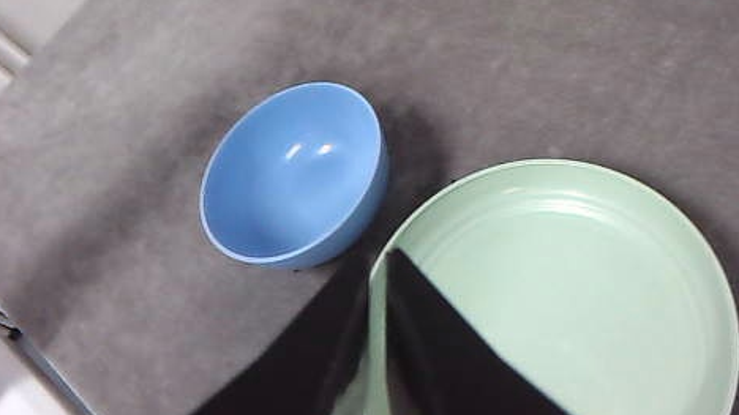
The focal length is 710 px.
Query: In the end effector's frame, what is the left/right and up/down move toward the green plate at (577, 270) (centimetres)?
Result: It's 11.3 cm to the right and 16.0 cm down.
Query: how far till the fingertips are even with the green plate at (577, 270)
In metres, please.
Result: Close to 0.234 m.
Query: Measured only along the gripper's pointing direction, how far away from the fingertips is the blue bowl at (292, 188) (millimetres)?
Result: Approximately 352 mm.
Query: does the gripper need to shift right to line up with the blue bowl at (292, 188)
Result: Nope.
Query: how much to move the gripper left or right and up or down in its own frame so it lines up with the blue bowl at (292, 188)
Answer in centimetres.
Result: To line the gripper up with the blue bowl at (292, 188) in its own frame, it should move 5.9 cm to the left and 17.1 cm down.
